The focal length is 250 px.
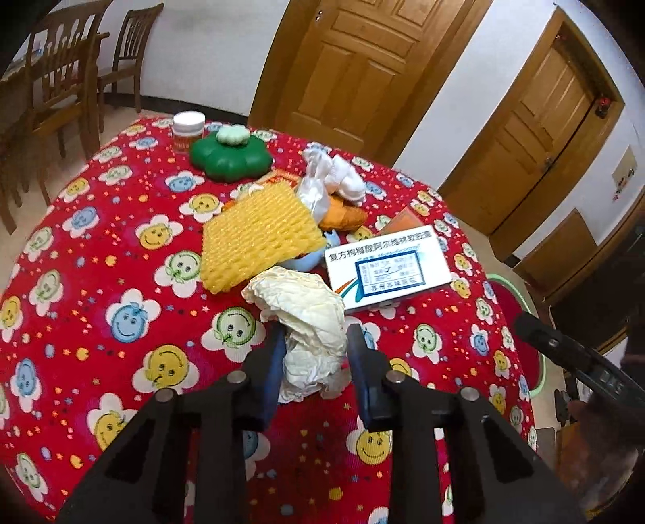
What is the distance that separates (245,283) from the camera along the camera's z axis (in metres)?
0.17

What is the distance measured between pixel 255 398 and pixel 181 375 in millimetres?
82

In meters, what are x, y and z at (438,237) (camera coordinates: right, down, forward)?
(0.167, -0.042, 0.320)

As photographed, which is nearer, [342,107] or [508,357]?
[508,357]

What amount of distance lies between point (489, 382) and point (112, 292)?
341 millimetres

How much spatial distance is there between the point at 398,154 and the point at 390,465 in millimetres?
1562

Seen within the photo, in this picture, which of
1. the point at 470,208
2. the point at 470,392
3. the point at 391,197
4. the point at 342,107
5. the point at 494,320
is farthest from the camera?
the point at 470,208

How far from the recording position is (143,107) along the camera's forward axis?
1.27 metres

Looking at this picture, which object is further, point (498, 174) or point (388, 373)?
point (498, 174)

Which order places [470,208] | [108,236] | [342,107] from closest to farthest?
[108,236] < [342,107] < [470,208]

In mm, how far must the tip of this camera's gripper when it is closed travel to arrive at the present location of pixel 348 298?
46

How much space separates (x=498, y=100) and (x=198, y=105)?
75.89 inches

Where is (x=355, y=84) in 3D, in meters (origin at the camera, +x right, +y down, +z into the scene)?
(0.225, -1.160, 1.257)

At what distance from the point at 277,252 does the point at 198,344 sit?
0.07 m

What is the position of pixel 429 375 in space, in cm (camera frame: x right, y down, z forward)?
(9.0, 8.9, 17.6)

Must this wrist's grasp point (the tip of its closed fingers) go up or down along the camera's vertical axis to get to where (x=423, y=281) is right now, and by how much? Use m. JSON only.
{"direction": "up", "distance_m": 0.025}

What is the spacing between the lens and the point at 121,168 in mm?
191

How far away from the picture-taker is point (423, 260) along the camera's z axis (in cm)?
17.0

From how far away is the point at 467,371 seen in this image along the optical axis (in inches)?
7.56

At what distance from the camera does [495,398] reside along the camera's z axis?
7.10 inches

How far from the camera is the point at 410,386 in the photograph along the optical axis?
70 mm

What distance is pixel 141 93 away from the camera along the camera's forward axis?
1.17m

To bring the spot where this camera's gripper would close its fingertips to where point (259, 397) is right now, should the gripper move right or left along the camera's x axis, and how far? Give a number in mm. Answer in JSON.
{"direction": "left", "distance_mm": 19}

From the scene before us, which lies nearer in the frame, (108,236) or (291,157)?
(108,236)

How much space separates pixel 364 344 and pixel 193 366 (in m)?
0.10

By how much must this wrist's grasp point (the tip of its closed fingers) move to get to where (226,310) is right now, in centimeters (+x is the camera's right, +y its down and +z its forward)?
(-6.2, -0.6, 2.5)

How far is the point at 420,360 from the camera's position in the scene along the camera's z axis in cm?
18.3
